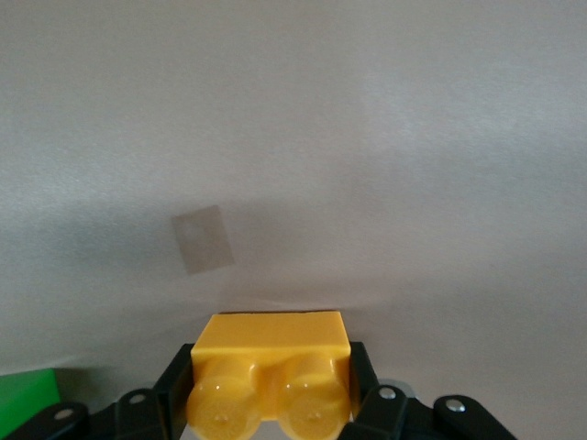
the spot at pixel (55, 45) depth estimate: 157 millimeters
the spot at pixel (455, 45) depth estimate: 162 millimeters
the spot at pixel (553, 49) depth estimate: 164 millimeters
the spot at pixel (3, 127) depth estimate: 160 millimeters
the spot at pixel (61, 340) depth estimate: 172 millimeters
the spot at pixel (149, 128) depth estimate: 162 millimeters
